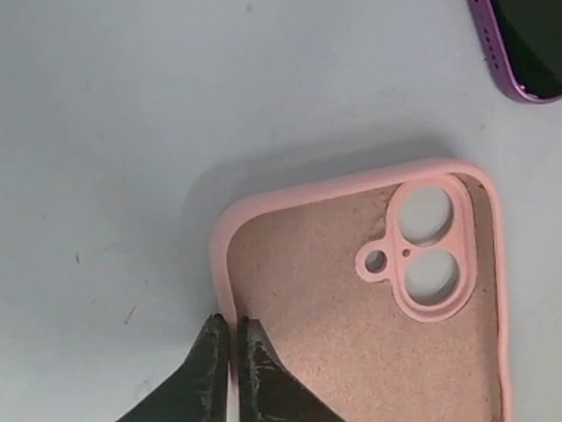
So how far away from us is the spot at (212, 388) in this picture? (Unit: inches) Approximately 3.8 inches
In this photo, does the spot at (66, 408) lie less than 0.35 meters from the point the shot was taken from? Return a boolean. True
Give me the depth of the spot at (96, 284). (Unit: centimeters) Approximately 13.5 centimeters
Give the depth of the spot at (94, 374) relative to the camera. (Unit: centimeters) Approximately 14.1 centimeters
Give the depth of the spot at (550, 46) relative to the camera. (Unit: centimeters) Approximately 15.0 centimeters
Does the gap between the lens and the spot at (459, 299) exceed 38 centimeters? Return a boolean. False
